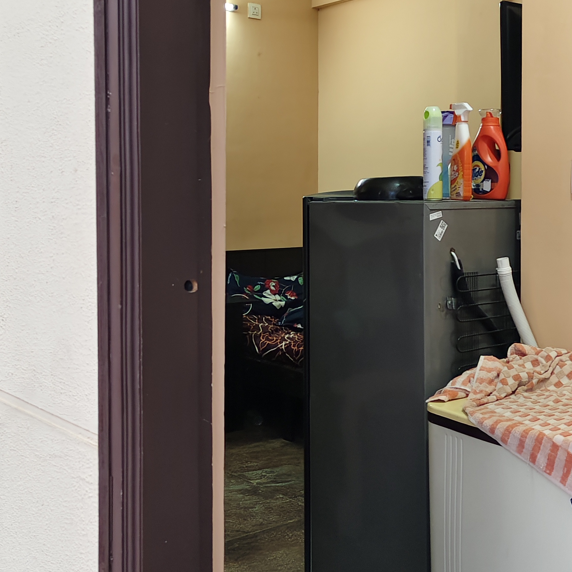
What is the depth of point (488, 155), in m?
2.503
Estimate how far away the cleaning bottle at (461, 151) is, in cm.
242.4
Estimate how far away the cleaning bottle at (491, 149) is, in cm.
253.7
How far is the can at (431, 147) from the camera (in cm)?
237.4
